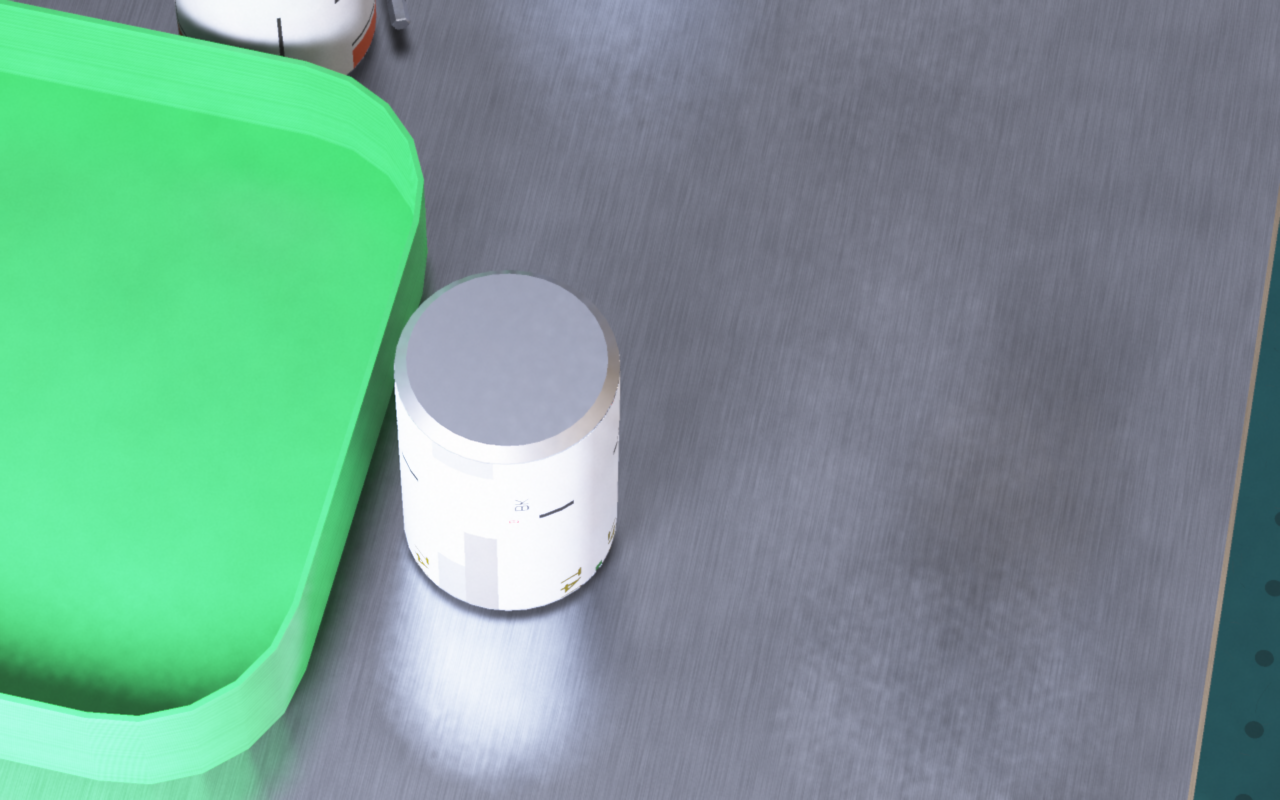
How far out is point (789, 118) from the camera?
5.083ft

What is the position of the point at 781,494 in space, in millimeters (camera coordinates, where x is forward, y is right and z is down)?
(1468, 50, 33)

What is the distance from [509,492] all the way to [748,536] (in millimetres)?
124

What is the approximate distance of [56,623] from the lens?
4.704 ft

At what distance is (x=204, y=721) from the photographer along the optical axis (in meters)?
1.380

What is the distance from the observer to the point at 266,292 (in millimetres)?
1503

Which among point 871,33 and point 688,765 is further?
point 871,33

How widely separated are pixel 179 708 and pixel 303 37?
0.275 m

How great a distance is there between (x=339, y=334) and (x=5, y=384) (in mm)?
119

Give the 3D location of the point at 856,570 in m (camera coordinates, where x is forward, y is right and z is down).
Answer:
(1.453, 0.075, 0.059)

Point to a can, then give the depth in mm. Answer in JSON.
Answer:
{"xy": [508, 438], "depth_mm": 1351}

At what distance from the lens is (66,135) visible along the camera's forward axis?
153.6 centimetres

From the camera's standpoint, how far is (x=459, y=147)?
1540 mm

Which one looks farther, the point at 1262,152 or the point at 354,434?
the point at 1262,152

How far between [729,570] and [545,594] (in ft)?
0.219

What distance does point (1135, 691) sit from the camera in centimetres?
143.1

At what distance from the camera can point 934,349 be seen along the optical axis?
149.9 cm
